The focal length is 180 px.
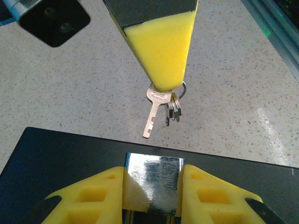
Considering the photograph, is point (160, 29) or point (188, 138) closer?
point (160, 29)

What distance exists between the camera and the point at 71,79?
1.290 feet

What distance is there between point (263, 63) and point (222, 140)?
0.162m

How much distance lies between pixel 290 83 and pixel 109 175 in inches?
13.04

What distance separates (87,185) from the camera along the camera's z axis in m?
0.072

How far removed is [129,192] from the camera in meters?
0.083

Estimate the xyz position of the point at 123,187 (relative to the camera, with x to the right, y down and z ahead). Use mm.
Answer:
(-12, 34, 82)

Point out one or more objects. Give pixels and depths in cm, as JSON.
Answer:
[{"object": "padlock", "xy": [151, 180], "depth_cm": 8.4}, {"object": "key", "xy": [153, 114], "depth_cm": 10.2}, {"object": "black box", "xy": [60, 159], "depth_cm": 11.9}]

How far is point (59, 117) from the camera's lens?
35.6 cm

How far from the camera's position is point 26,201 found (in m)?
0.115

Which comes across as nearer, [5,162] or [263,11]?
[5,162]

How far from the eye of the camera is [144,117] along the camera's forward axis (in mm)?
318

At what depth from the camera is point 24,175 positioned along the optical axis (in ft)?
0.402

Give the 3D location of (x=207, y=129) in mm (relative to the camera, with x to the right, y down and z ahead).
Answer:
(91, 28, 287)

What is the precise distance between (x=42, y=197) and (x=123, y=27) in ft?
0.372

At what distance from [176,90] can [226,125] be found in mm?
102

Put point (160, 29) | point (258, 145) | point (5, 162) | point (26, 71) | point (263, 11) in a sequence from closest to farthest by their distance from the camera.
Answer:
point (160, 29) < point (258, 145) < point (5, 162) < point (263, 11) < point (26, 71)

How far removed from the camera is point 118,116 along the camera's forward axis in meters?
0.330
